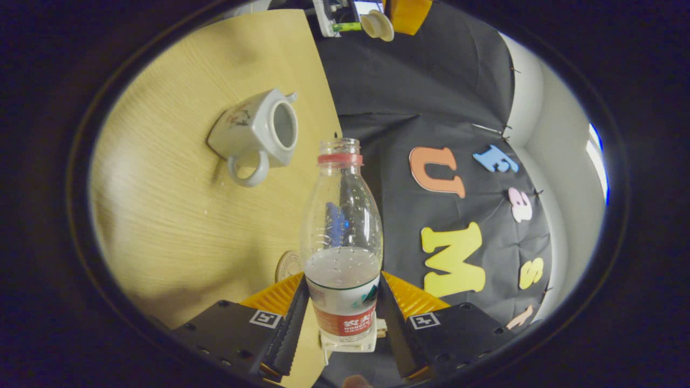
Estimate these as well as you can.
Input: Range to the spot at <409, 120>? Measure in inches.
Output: 36.0 inches
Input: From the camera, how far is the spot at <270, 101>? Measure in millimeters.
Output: 82 millimeters
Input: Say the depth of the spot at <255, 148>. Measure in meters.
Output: 0.084 meters
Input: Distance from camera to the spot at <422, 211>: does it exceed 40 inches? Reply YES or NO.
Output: NO
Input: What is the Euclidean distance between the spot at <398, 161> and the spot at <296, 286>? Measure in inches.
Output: 30.2 inches
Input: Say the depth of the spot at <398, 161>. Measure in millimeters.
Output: 771 millimeters
